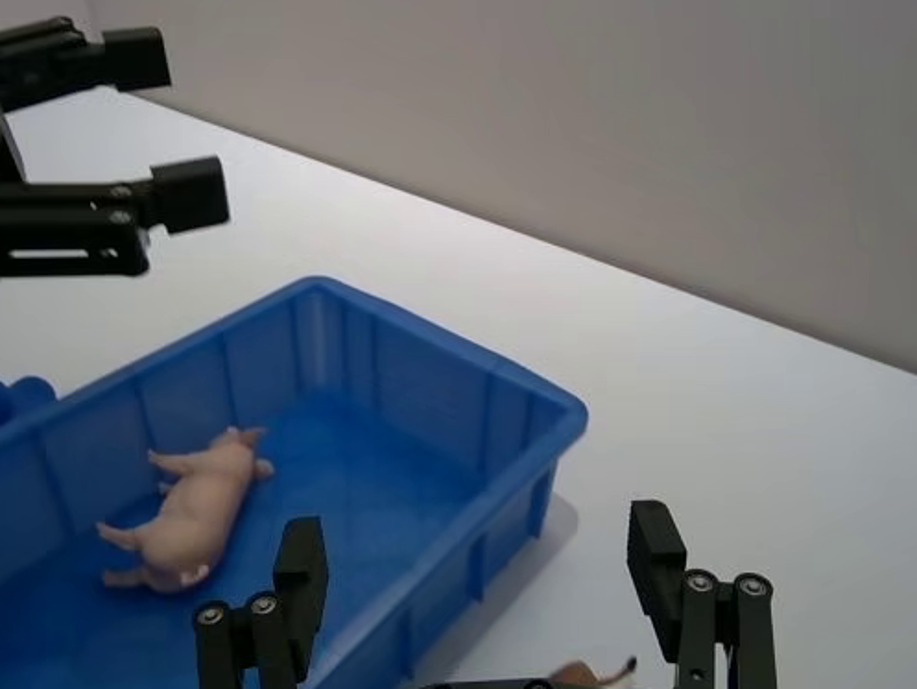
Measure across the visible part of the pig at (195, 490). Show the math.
Real size ≈ 8.5 cm
Edge pixels: (127, 586), (239, 430)
Size in pixels = √((239 − 127)² + (586 − 430)²) = 192 px
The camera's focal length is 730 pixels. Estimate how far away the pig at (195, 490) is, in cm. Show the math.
Distance = focal length × real size / size in pixels = 730 × 8.5 / 192 = 32.3 cm
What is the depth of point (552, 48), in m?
0.53
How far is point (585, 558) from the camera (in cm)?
34.3
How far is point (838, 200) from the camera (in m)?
0.47
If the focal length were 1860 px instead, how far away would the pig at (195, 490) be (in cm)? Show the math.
Distance = focal length × real size / size in pixels = 1860 × 8.5 / 192 = 82.3 cm
